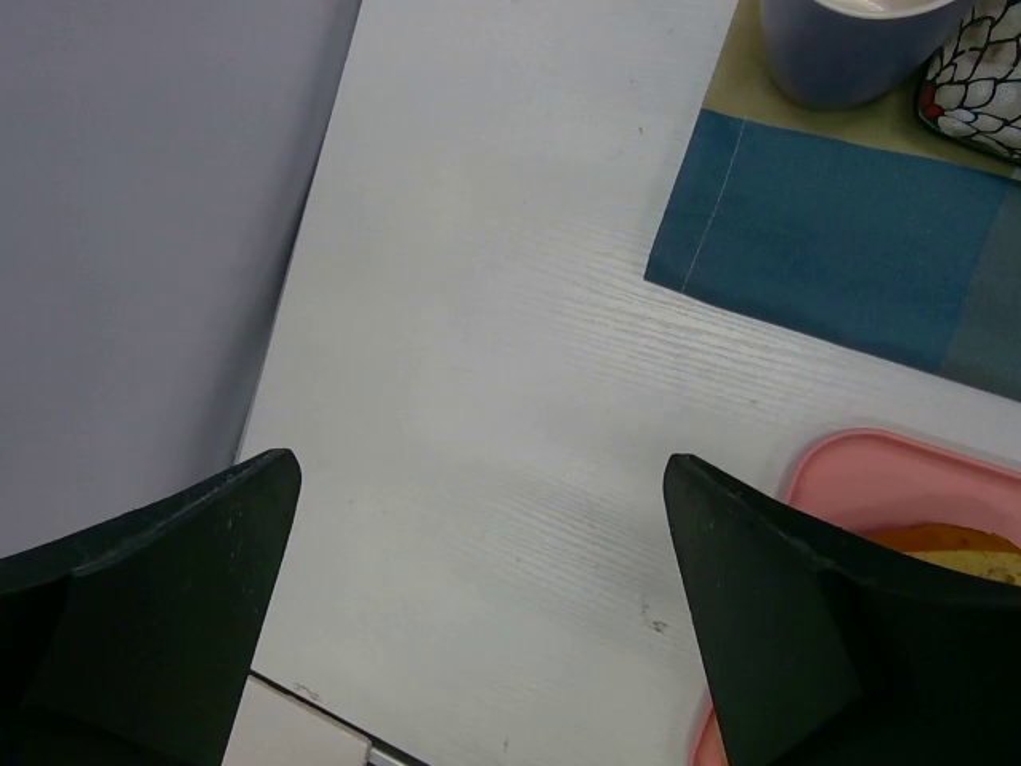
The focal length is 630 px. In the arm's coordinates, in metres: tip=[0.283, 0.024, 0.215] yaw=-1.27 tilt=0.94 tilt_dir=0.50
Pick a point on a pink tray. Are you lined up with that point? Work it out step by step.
Pink tray: at (867, 479)
Spot straight below the gripper: (591, 434)
Gap right in the image ≈ 0.135 m
Gap up in the image ≈ -0.019 m
Image right, in the arm's axes = (cos(yaw), sin(yaw)) = (cos(-1.27), sin(-1.27)) = (0.296, -0.955)
Image up, in the arm's axes = (-sin(yaw), cos(yaw)) = (0.955, 0.296)
Move = gap right · image right + gap up · image up = 0.135 · (0.296, -0.955) + (-0.019) · (0.955, 0.296) = (0.022, -0.135) m
New position = tip + move = (0.283, 0.024) + (0.022, -0.135) = (0.305, -0.111) m
Length of the move = √(0.022² + (-0.135)²) = 0.137 m
Lined up (within 0.02 m)? 0.137 ≥ 0.02, so no
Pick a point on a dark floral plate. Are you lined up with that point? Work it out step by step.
Dark floral plate: at (969, 91)
Spot straight below the gripper: (591, 434)
Gap right in the image ≈ 0.174 m
Gap up in the image ≈ 0.158 m
Image right, in the arm's axes = (cos(yaw), sin(yaw)) = (cos(-1.27), sin(-1.27)) = (0.296, -0.955)
Image up, in the arm's axes = (-sin(yaw), cos(yaw)) = (0.955, 0.296)
Move = gap right · image right + gap up · image up = 0.174 · (0.296, -0.955) + 0.158 · (0.955, 0.296) = (0.202, -0.119) m
New position = tip + move = (0.283, 0.024) + (0.202, -0.119) = (0.485, -0.095) m
Length of the move = √(0.202² + (-0.119)²) = 0.234 m
Lined up (within 0.02 m)? 0.234 ≥ 0.02, so no
